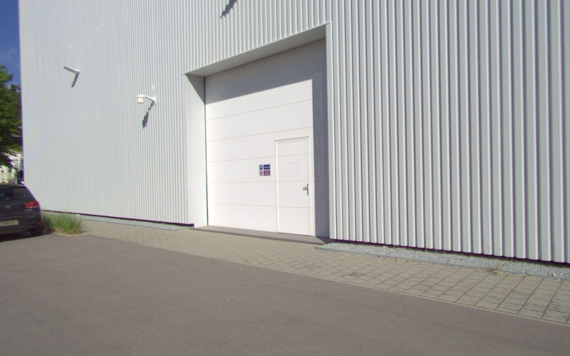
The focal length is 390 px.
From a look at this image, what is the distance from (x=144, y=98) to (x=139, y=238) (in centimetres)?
441

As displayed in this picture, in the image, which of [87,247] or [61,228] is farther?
[61,228]

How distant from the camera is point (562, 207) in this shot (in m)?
5.18

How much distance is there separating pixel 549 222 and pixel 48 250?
9.56m

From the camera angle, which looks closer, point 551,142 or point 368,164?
point 551,142

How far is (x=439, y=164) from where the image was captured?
628 centimetres

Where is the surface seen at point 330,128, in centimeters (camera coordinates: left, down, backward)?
(-90, -96, -774)

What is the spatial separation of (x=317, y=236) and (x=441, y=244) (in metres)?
3.12

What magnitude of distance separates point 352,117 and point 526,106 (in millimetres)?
2872

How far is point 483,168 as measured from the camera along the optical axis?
5.86 m

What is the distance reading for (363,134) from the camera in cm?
721

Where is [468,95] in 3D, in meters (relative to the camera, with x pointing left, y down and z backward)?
(-2.83, -1.23, -5.96)

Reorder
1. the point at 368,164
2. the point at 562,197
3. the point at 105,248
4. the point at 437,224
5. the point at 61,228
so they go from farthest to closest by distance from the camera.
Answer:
1. the point at 61,228
2. the point at 105,248
3. the point at 368,164
4. the point at 437,224
5. the point at 562,197

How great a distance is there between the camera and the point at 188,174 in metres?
11.2

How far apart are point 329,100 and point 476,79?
272 centimetres

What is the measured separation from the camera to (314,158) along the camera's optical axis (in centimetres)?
884

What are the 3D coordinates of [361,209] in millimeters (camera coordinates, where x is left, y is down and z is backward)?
(-1443, 568, -7277)

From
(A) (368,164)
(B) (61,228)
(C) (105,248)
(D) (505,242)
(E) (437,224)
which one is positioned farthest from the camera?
(B) (61,228)

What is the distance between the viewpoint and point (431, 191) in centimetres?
638

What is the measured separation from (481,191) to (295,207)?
4333mm

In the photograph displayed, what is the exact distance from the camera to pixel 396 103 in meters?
6.79

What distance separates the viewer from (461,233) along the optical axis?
6.07 meters

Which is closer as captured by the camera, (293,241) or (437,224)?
(437,224)
